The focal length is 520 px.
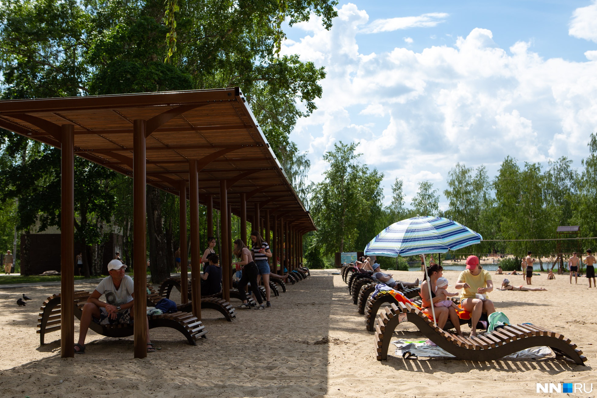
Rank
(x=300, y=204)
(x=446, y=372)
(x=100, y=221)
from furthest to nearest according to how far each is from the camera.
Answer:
(x=100, y=221) > (x=300, y=204) > (x=446, y=372)

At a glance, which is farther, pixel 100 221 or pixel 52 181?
pixel 100 221

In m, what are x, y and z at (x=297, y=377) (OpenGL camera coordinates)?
(-0.01, -1.79, -5.17)

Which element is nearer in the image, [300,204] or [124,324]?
[124,324]

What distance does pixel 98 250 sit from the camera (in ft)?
107

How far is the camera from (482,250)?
51.2 m

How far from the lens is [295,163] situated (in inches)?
1651

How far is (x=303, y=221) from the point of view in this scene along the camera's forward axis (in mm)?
30472

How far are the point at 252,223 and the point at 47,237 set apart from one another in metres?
20.0

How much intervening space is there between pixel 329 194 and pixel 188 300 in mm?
37451

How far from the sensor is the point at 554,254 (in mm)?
41392

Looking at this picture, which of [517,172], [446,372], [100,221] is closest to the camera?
[446,372]

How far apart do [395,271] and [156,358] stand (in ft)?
112

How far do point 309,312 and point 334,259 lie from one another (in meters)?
38.1

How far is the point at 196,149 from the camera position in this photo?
8868mm

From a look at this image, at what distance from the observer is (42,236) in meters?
34.4

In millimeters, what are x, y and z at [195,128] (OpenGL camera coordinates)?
(-1482, 1012, -7427)

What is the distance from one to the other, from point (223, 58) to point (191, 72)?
1.63m

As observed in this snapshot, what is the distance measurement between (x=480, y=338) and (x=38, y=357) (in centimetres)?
526

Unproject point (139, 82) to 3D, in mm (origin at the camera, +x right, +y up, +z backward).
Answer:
(-4882, 3564, -15790)

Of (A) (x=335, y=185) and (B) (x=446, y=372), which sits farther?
(A) (x=335, y=185)

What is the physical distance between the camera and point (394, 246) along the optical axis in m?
7.26

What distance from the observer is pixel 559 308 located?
11900 millimetres
